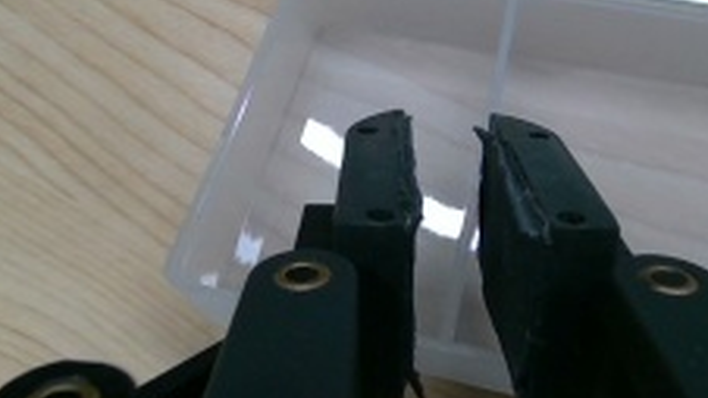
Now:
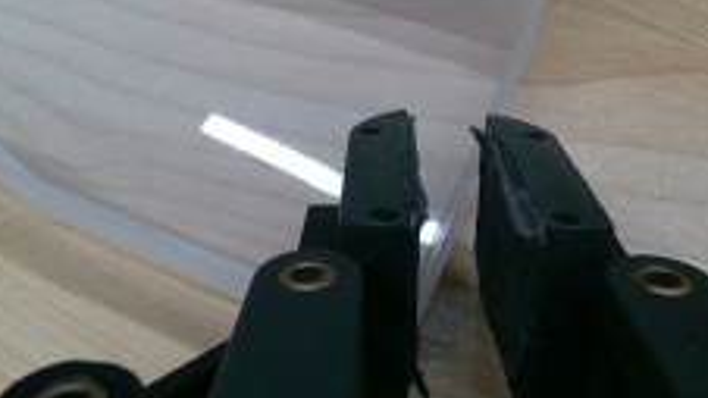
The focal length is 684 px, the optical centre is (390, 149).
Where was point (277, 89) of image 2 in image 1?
hidden
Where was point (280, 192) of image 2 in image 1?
out of view
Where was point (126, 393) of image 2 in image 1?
on the gripper
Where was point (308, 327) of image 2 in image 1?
on the gripper
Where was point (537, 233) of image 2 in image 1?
on the gripper
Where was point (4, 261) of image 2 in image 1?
out of view
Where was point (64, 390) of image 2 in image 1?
on the gripper
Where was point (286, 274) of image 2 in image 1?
on the gripper
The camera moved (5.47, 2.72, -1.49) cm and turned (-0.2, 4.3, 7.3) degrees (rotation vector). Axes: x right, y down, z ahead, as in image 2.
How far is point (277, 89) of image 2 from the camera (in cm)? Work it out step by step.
Match in image 1: hidden, so can't triangulate
Depth ≈ 13.8 cm
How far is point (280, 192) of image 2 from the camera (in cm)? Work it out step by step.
Match in image 1: out of view, so can't triangulate
Depth ≈ 12.7 cm
